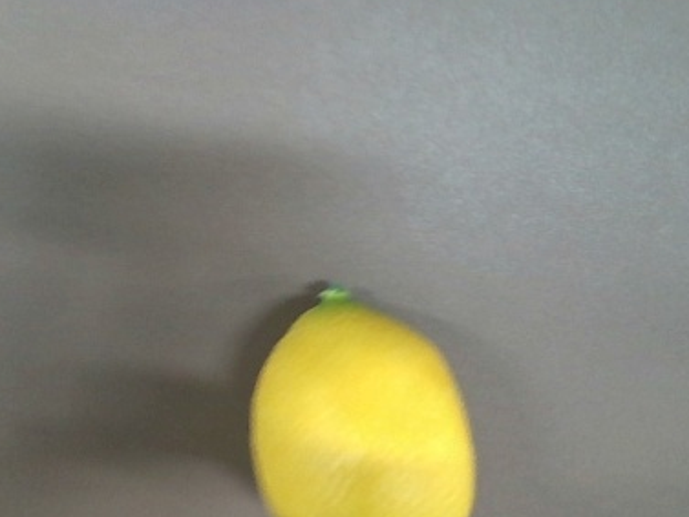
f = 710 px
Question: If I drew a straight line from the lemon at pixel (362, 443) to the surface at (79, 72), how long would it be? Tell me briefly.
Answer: I get 13.1 cm.

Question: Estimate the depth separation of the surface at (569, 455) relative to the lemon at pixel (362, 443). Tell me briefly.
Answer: That's about 5.2 cm.

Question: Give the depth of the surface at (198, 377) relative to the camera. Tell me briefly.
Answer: Roughly 21.7 cm from the viewpoint.

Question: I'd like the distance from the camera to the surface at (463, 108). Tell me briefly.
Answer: That's 21.2 cm.

